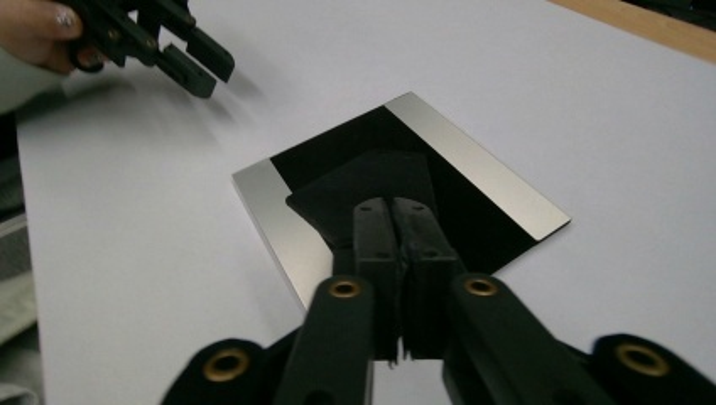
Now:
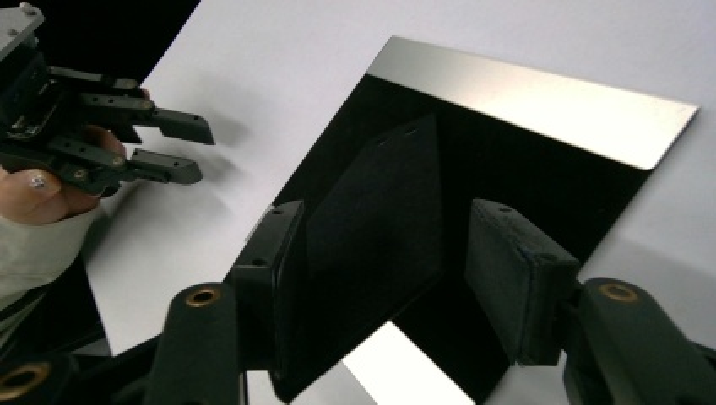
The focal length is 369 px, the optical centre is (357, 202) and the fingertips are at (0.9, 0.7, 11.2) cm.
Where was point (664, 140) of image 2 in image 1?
[549, 228]
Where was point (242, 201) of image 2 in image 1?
[238, 144]
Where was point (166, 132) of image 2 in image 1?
[190, 49]
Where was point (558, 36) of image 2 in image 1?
[515, 147]
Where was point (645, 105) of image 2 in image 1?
[547, 206]
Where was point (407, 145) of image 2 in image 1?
[404, 163]
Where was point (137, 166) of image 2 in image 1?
[164, 57]
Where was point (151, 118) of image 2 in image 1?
[185, 31]
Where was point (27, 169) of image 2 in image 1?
[60, 3]
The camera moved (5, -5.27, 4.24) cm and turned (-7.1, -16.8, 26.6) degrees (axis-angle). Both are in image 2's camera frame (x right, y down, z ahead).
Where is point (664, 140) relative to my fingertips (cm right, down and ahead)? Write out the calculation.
Match in image 1: (549, 228)
Lens distortion: small
With the camera's turn undone = (549, 228) rotated by (7.1, 16.8, -26.6) degrees = (694, 44)
Shift in y = 44 - 140 = -96 px
Pixels from centre = 44 - 202 = -158 px
Depth = (focal length * move down - pixels from centre * move ahead) / shift = (369 * (-5.27) - (-158) * 4.24) / (-96) = (-1944.63 - (-669.92)) / (-96) = -1274.71 / (-96) = 13.3 cm
Right of the camera = (x - centre x) * depth / focal length = (664 - 357) * 13.3 / 369 = 11.1 cm
Down from the camera = (y - centre y) * depth / focal length = (140 - 202) * 13.3 / 369 = -2.2 cm
Offset = (right, down, depth) - fingertips = (11.1, -2.2, 13.3) - (0.9, 0.7, 11.2) = (10.2, -2.9, 2.1) cm
Between the fingers? no
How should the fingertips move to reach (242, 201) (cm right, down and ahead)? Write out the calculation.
Match in image 1: (238, 144)
Lens distortion: small
With the camera's turn undone = (238, 144) rotated by (7.1, 16.8, -26.6) degrees = (323, 136)
Shift in x = 323 - 242 = 81 px
Pixels from centre = 323 - 357 = -34 px
Depth = (focal length * move right - pixels from centre * move ahead) / shift = (369 * 5 - (-34) * 4.24) / 81 = (1845 - (-144.16)) / 81 = 1989.16 / 81 = 24.6 cm
Right of the camera = (x - centre x) * depth / focal length = (242 - 357) * 24.6 / 369 = -7.7 cm
Down from the camera = (y - centre y) * depth / focal length = (201 - 202) * 24.6 / 369 = -0.1 cm
Offset = (right, down, depth) - fingertips = (-7.7, -0.1, 24.6) - (0.9, 0.7, 11.2) = (-8.6, -0.8, 13.4) cm
Between the fingers? no
